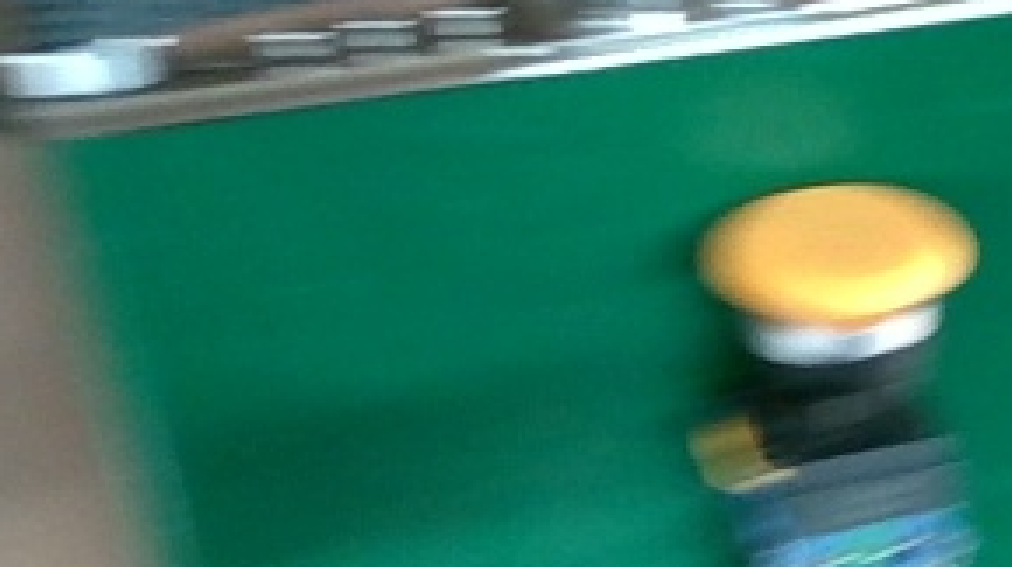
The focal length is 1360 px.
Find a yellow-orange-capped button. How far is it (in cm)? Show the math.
Pixel: (828, 253)
Edge pixels: (840, 187), (840, 327)
Apparent size = 327 − 187 = 140 px
Physical size ≈ 2.6 cm
Depth = focal length × physical size / apparent size = 1360 × 2.6 / 140 = 25.3 cm
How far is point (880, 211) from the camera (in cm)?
24.4
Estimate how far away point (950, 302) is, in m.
0.259
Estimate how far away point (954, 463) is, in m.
0.268
